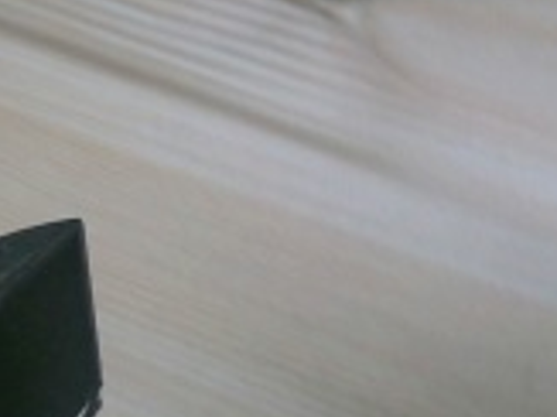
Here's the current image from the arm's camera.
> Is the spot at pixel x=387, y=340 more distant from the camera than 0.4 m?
No
